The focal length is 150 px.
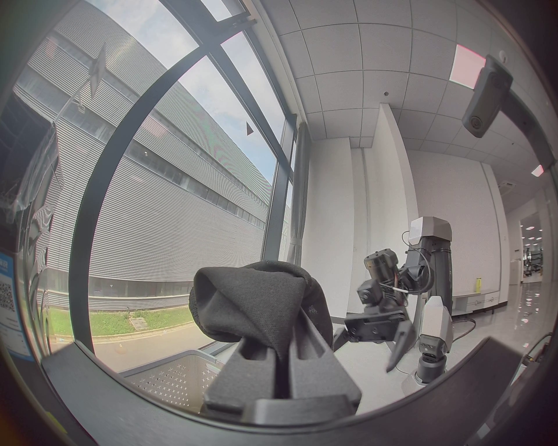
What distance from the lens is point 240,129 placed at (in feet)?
3.702

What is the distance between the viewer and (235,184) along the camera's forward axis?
45.23 inches

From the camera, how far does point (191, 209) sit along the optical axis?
2.666 ft

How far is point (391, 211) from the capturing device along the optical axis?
1.585m

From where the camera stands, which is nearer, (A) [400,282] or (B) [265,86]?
(A) [400,282]

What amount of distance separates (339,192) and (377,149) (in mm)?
1038

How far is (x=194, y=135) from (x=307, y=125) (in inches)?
79.75

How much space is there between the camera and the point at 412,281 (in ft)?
0.701

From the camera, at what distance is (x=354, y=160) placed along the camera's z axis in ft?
7.730

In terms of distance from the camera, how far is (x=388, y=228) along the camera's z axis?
1632mm

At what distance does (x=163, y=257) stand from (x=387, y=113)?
109.09 inches

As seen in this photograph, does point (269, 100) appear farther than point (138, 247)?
Yes

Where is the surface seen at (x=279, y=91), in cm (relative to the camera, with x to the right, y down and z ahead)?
(3.0, -179.9, 167.5)

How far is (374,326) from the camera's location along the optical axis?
0.530ft

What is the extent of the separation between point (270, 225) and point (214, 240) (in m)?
0.719

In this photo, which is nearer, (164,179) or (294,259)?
(164,179)

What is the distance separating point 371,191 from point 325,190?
0.773 m

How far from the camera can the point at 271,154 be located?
1641 millimetres

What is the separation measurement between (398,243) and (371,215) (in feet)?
2.604

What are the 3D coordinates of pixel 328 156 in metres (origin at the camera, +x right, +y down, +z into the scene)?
(0.826, -1.091, 2.279)

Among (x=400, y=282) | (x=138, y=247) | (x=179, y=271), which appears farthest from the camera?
(x=179, y=271)

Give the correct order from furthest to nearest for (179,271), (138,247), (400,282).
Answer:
(179,271) > (138,247) > (400,282)

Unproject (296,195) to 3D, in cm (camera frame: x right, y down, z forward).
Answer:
(23.2, -34.4, 188.4)
